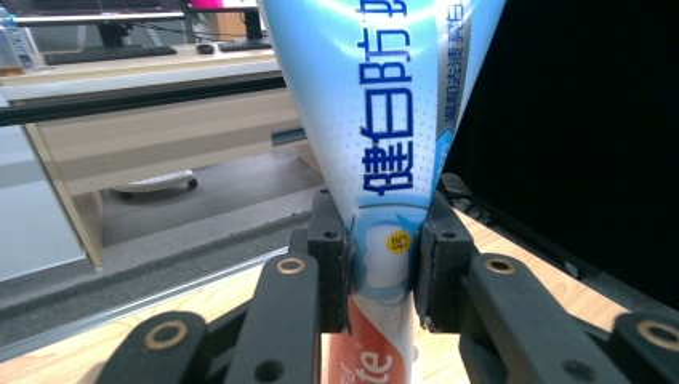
depth from camera for the spot at (369, 325) -> Roughly 3.7 inches
Tell me the distance from the viewpoint to the spot at (21, 288). -> Roughly 49.8 inches
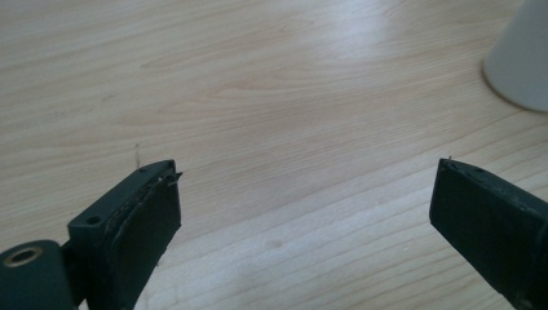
depth from camera for the spot at (261, 88) -> Roughly 8.7 inches
Tell me the distance from the viewpoint to the spot at (368, 255). -> Roughly 6.1 inches
